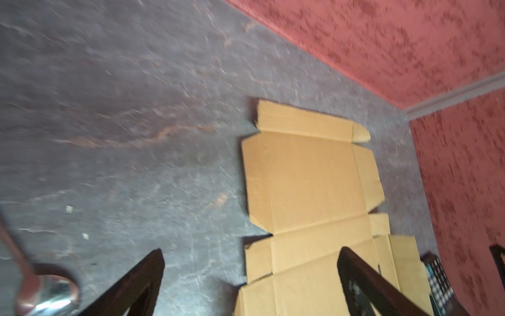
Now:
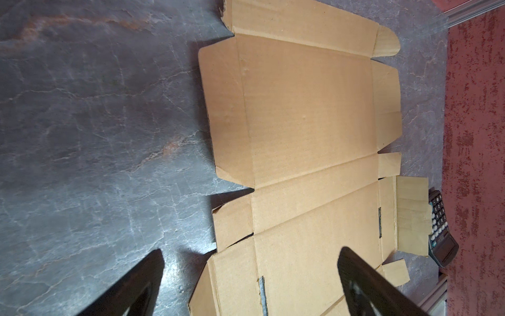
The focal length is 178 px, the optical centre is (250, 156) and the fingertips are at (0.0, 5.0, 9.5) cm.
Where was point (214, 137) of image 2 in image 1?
[249, 193]
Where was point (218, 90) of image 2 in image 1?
[251, 164]
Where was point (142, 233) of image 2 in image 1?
[197, 260]
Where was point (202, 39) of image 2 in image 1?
[242, 134]
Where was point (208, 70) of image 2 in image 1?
[246, 151]
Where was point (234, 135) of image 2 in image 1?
[260, 193]
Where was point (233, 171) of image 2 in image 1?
[260, 218]
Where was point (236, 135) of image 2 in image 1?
[261, 193]
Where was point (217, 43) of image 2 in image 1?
[251, 136]
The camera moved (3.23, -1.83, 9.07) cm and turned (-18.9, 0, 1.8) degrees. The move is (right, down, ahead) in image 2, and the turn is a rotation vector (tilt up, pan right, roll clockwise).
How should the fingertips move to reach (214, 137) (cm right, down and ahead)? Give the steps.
In image 1: (249, 193)
Lens distortion: small
Without the rotation = (249, 193) rotated by (18.9, 0, -1.8) degrees = (249, 134)
Disparity in x = 249 - 214 = 35 px
Pixels from centre = 249 - 250 = -1 px
Depth = (focal length * move right - pixels from centre * move ahead) / disparity = (178 * 3.23 - (-1) * 9.07) / 35 = (574.94 - (-9.07)) / 35 = 584.01 / 35 = 16.7 cm
Right of the camera = (x - centre x) * depth / focal length = (214 - 250) * 16.7 / 178 = -3.4 cm
Down from the camera = (y - centre y) * depth / focal length = (137 - 156) * 16.7 / 178 = -1.8 cm
Offset = (right, down, depth) - fingertips = (-3.4, -1.8, 16.7) - (0.0, 5.0, 9.5) = (-3.4, -6.8, 7.2) cm
Would the fingertips close on that exact spot? no
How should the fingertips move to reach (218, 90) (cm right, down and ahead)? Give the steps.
In image 1: (251, 164)
Lens distortion: small
Without the rotation = (251, 164) rotated by (18.9, 0, -1.8) degrees = (250, 104)
Disparity in x = 250 - 218 = 32 px
Pixels from centre = 250 - 250 = 0 px
Depth = (focal length * move right - pixels from centre * move ahead) / disparity = (178 * 3.23 - 0 * 9.07) / 32 = (574.94 - 0) / 32 = 574.94 / 32 = 18.0 cm
Right of the camera ~ -3.3 cm
Down from the camera ~ -6.2 cm
Offset = (right, down, depth) - fingertips = (-3.3, -6.2, 18.0) - (0.0, 5.0, 9.5) = (-3.3, -11.2, 8.5) cm
Would the fingertips close on that exact spot? no
